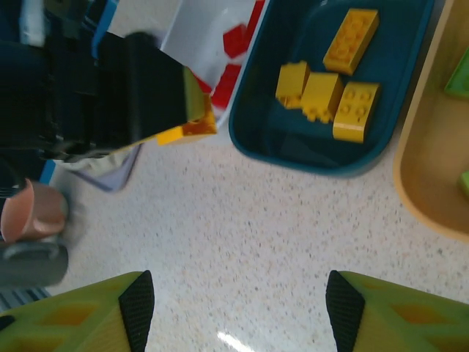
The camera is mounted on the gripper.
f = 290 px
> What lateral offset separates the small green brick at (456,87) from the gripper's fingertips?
7.6in to the right
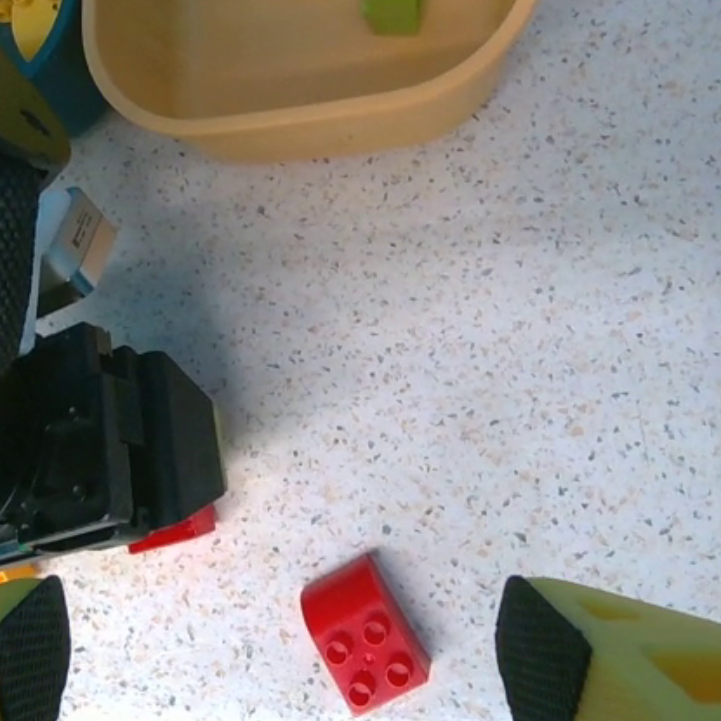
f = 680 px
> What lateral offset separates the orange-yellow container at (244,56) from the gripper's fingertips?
0.6in to the left
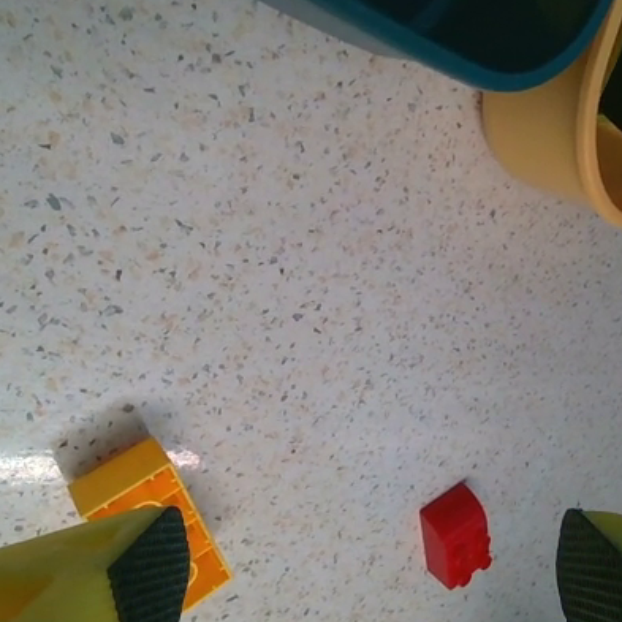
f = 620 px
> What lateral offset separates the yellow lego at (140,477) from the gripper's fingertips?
3.0in to the left
